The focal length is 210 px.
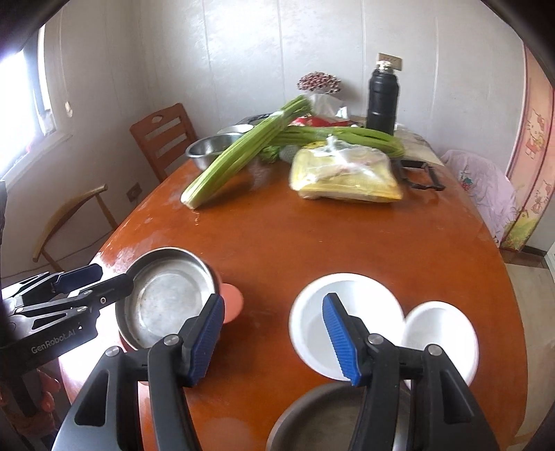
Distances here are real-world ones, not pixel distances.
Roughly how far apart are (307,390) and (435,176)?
1.824 ft

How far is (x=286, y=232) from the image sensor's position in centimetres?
34.0

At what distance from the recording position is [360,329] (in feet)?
0.27

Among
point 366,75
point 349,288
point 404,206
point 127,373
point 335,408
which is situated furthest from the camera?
point 366,75

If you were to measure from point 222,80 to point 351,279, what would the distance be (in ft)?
3.91

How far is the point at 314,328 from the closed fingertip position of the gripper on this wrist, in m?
0.11

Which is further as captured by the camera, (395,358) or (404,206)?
(404,206)

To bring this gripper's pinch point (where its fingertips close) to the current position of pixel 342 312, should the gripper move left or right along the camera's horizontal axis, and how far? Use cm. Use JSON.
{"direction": "right", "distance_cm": 3.2}

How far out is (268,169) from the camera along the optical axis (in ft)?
1.63

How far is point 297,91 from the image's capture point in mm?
871

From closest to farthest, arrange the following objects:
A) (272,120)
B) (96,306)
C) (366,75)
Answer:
(96,306) < (272,120) < (366,75)

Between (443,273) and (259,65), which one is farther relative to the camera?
(259,65)

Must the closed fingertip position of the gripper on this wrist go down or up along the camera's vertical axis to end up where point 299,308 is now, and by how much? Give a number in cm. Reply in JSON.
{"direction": "down", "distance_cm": 2.5}

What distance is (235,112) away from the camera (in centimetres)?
101.2

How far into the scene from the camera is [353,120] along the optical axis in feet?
2.64

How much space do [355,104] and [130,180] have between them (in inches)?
52.06

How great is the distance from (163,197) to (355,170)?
0.43m

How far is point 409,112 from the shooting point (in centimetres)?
78.5

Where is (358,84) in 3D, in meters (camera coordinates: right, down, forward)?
(0.404, -0.769, 0.765)

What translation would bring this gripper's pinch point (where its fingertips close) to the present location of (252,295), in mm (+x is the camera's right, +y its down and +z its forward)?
(-30, 30, 136)

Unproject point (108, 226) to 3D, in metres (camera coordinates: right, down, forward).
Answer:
(-0.891, -0.086, 0.883)

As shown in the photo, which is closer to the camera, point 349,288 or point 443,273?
point 349,288

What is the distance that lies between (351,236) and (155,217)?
386 millimetres

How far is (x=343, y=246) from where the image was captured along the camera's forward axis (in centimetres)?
31.2

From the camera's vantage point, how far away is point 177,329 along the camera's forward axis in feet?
0.70

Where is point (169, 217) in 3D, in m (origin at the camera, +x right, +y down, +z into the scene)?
(-0.215, -0.053, 0.397)

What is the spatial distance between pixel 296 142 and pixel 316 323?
42.2 centimetres
